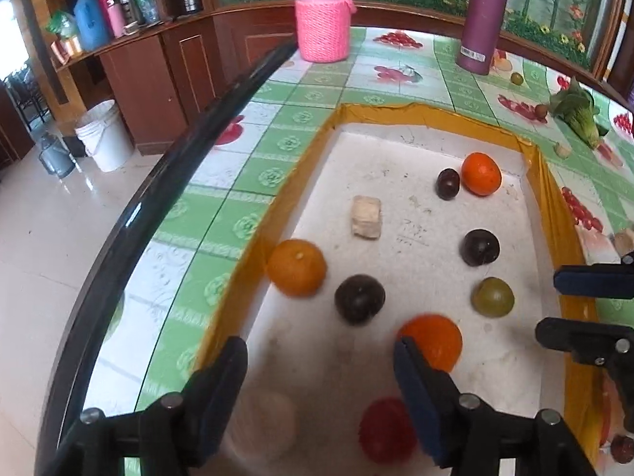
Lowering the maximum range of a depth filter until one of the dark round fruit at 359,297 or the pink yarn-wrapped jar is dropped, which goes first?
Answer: the pink yarn-wrapped jar
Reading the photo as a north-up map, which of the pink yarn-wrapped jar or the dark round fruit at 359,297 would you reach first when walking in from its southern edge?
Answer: the dark round fruit
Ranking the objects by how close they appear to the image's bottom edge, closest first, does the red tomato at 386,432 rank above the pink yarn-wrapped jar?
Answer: yes
